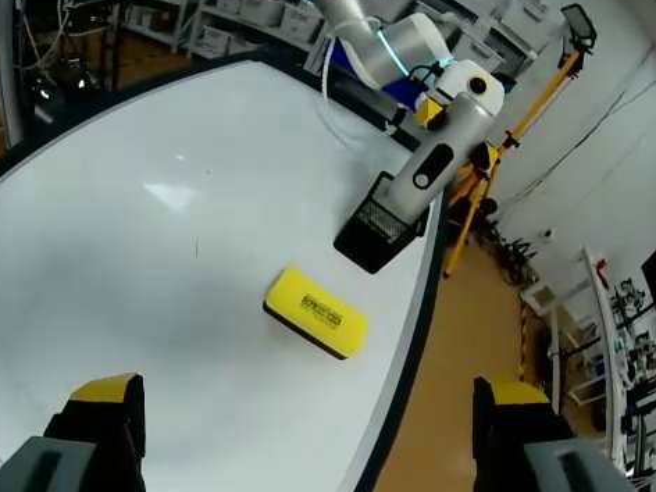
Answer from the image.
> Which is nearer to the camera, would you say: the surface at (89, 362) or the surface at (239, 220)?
the surface at (89, 362)
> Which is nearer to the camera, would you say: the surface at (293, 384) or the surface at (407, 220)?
the surface at (293, 384)
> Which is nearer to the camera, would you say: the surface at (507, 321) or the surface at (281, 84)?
the surface at (281, 84)
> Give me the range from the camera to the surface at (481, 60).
121.7 centimeters
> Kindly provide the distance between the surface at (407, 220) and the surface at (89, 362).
36.1 centimeters
